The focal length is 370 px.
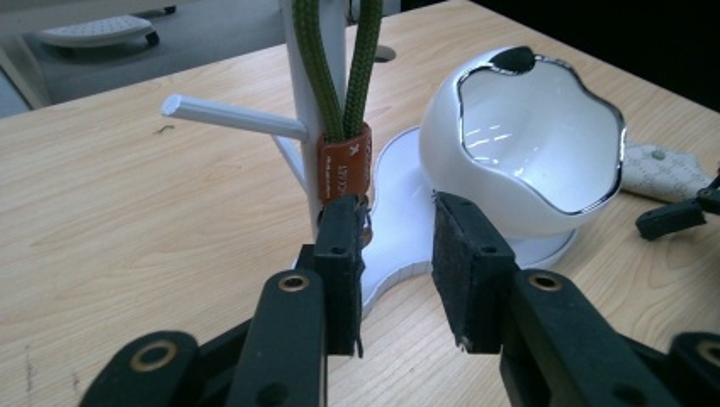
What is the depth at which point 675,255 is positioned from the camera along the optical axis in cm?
28.2

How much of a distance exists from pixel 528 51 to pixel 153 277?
29.3cm

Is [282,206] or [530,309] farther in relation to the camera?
[282,206]

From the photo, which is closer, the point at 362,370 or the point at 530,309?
the point at 530,309

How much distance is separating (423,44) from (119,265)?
43.5 cm

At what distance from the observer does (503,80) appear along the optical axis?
27.1cm

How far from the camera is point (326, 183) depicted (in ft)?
0.484

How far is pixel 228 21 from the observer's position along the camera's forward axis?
1.899m

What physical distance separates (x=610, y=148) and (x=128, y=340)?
13.13 inches

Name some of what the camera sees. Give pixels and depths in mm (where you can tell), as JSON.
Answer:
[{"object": "side peg", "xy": [233, 119], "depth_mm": 117}, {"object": "brown leather band", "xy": [343, 167]}]

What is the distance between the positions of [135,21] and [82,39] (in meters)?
0.227

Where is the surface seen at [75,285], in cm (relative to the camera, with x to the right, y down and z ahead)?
(-19.0, 5.5, 24.4)

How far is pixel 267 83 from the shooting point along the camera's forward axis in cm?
42.1

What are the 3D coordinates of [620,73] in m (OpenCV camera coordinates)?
(0.333, -0.167, 0.467)

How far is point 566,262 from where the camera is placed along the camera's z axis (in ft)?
0.897

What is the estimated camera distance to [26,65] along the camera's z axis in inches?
50.20

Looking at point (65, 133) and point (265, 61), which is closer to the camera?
point (65, 133)

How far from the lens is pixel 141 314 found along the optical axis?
0.767 ft
